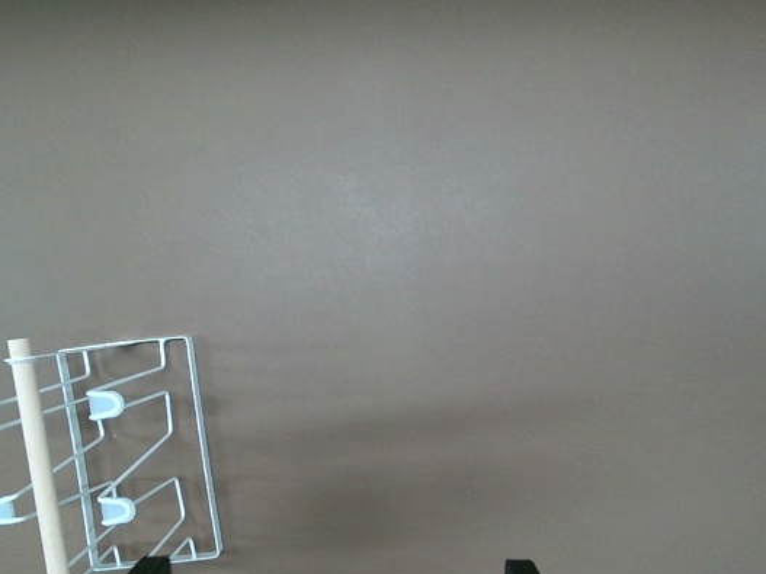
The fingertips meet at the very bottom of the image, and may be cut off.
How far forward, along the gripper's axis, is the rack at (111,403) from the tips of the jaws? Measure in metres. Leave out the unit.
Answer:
0.234
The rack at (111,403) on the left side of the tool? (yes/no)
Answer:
yes
